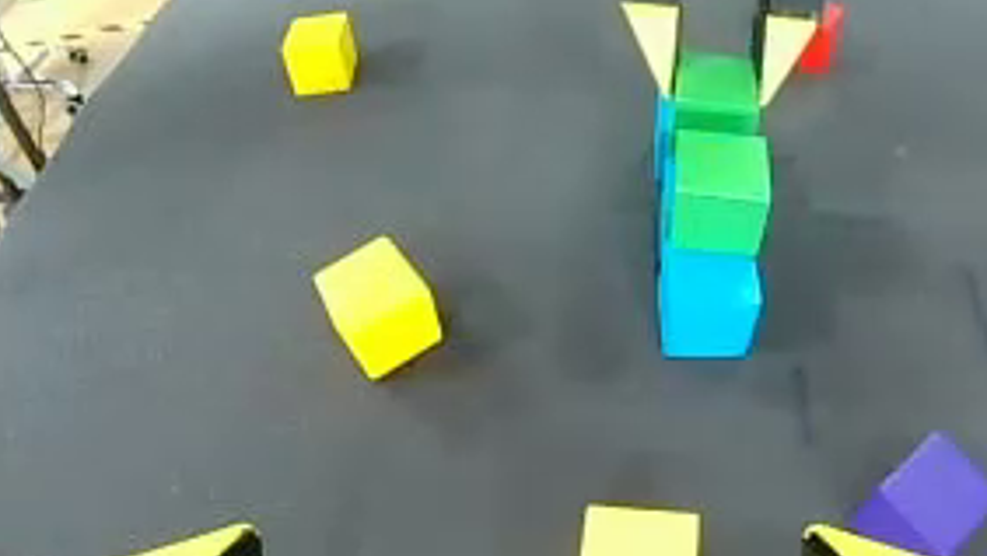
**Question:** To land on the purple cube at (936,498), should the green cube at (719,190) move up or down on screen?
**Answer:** down

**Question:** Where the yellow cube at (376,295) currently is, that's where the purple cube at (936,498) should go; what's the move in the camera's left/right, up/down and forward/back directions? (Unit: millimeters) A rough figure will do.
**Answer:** 167 millimeters to the left, 57 millimeters up, 53 millimeters forward

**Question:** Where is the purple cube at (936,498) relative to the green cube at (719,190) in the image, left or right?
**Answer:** right

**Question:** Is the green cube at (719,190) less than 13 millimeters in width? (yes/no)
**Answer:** no

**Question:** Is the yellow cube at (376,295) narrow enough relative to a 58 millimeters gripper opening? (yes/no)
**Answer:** yes

